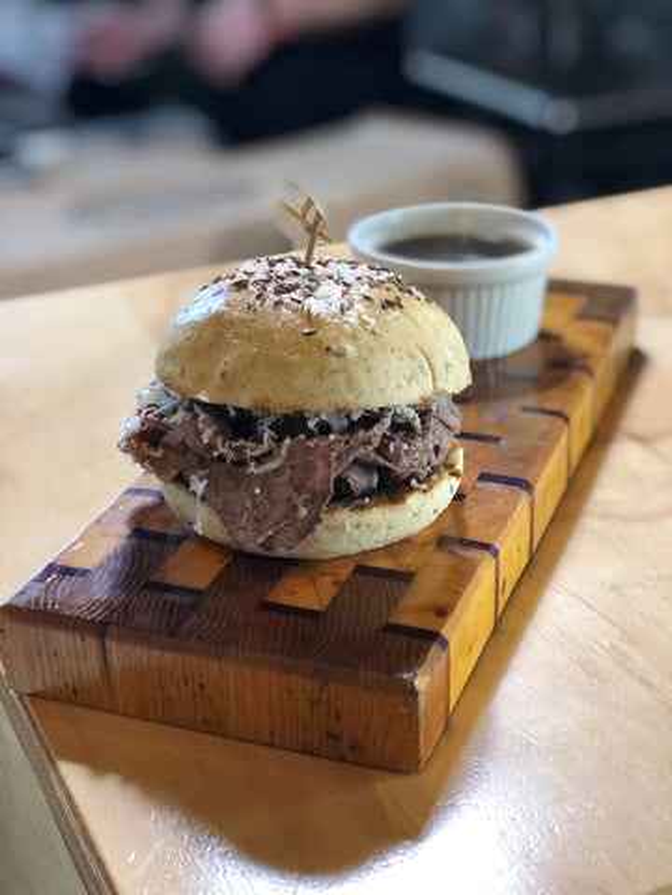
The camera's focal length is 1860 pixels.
[request] The beef on weck sandwich near x=303, y=409 — how wide is it in reality in millimetres?
[reply] A gripper closing on the beef on weck sandwich near x=303, y=409 needs an opening of about 120 millimetres.
[request] Please tell me the depth of the bottom bun near x=342, y=517 as seen from the camera. I need it in millimetres.
[reply] Judging by eye, the bottom bun near x=342, y=517 is 628 millimetres from the camera.
[request] Okay, and how long is the top bun near x=310, y=342 in millimetres?
[reply] The estimate for the length of the top bun near x=310, y=342 is 101 millimetres.
